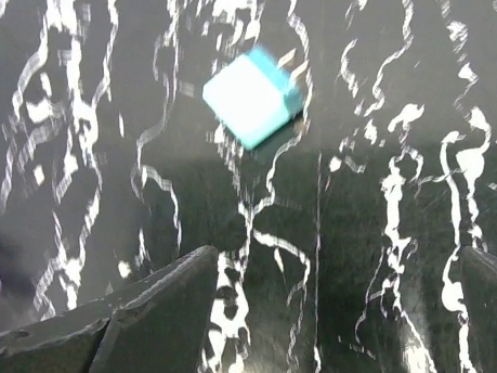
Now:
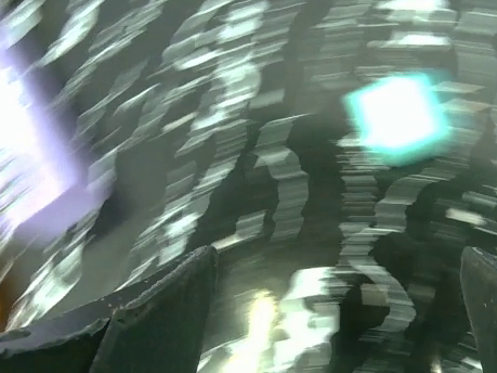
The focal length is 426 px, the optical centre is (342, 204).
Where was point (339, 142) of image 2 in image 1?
[213, 137]
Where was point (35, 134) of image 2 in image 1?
out of view
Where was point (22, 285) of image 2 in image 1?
out of view
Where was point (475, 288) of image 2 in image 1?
on the gripper
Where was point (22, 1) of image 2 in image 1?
out of view
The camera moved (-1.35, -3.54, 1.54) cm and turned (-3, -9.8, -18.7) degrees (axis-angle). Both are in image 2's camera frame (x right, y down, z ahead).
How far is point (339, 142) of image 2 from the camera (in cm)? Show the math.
Match in image 1: (213, 137)
Lens distortion: small
Without the rotation = (213, 137) rotated by (3, 9.8, 18.7) degrees = (318, 91)
Disparity in y = 91 − 142 = -51 px
Pixels from centre = 91 − 204 = -113 px
Depth = (focal length × move down − pixels from centre × move ahead) / disparity = (426 × (-3.54) − (-113) × 1.54) / (-51) = (-1508.04 − (-174.02)) / (-51) = -1334.02 / (-51) = 26.2 cm
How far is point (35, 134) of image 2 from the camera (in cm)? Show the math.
Match in image 1: out of view, so can't triangulate
Estimated depth ≈ 24.8 cm
